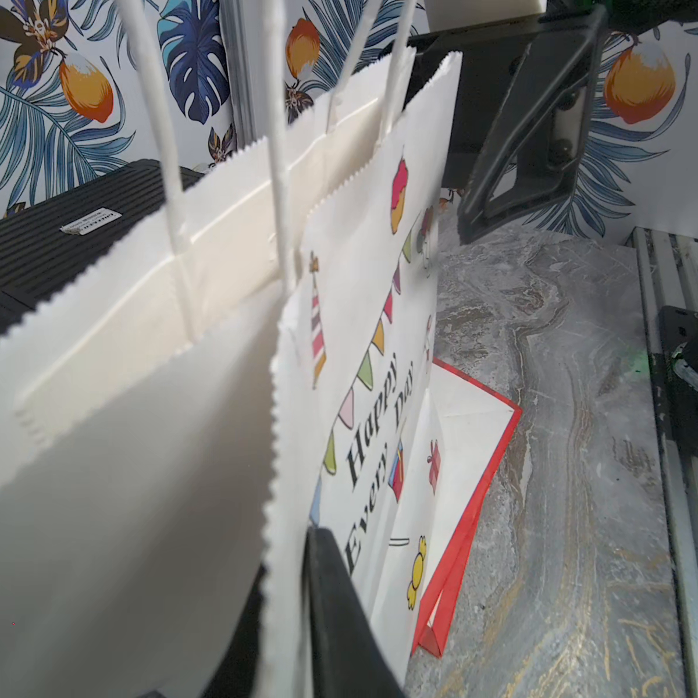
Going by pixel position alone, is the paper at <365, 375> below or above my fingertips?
The paper at <365, 375> appears above the fingertips in the frame.
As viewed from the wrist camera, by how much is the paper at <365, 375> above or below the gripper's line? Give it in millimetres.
Should be 19 mm up.
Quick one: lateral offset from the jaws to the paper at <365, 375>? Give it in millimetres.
About 19 mm to the right, I think.
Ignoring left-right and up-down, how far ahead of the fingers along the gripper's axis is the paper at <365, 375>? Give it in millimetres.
Roughly 44 mm ahead of the tips.
